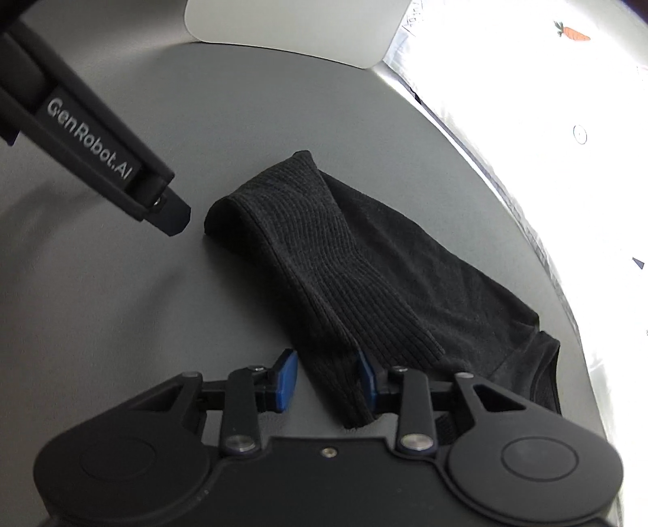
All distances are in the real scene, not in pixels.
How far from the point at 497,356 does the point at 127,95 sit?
431 mm

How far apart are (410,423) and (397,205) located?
245 mm

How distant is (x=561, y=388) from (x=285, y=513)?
1.359ft

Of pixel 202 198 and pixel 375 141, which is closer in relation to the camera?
pixel 202 198

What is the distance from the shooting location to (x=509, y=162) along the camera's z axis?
412 millimetres

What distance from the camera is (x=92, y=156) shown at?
72 millimetres

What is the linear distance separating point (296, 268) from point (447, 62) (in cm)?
51.6

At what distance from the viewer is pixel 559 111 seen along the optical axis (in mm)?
308

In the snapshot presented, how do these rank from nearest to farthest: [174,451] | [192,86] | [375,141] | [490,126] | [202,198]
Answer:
[174,451], [202,198], [192,86], [375,141], [490,126]

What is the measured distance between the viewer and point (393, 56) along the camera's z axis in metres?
0.47

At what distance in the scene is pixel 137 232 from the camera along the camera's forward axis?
0.16 meters

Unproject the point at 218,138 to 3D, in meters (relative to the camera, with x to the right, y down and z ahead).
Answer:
(-0.093, -0.118, 0.220)

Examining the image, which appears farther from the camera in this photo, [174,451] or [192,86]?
[192,86]

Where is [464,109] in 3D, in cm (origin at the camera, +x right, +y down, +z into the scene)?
(23.5, -29.9, 43.3)

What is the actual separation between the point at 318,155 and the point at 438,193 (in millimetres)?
154

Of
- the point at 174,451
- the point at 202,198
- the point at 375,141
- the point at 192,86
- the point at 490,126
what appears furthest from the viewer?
the point at 490,126

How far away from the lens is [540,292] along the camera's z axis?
1.185 feet

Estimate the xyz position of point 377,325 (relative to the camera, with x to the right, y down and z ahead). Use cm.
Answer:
(2.7, 2.6, 17.2)

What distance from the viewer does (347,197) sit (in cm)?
24.0

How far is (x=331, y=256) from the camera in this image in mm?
184

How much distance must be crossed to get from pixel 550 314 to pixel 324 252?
0.37m

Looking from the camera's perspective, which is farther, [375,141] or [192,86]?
[375,141]

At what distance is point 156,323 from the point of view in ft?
0.46
